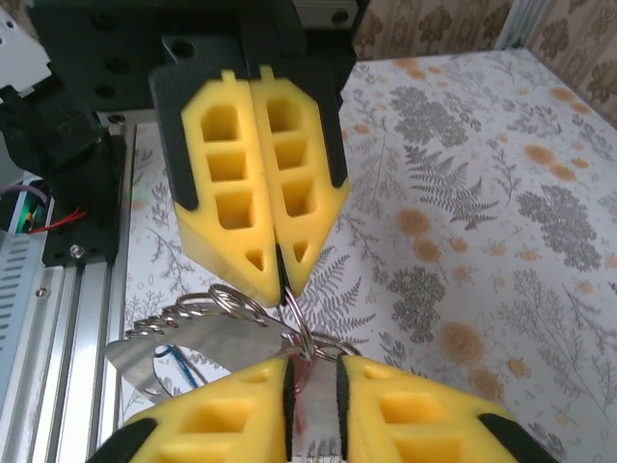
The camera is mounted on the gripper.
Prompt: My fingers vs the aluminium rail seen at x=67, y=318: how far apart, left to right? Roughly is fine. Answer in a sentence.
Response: The off-center distance of the aluminium rail seen at x=67, y=318 from the gripper centerline is 23 centimeters to the left.

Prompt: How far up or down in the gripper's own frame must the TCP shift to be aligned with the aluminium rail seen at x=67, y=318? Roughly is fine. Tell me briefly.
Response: Move 16 centimeters down.

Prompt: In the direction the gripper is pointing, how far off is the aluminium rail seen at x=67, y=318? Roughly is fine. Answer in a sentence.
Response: Counting only the direction the gripper points, the aluminium rail seen at x=67, y=318 is ahead of the jaw tips by 22 centimeters.

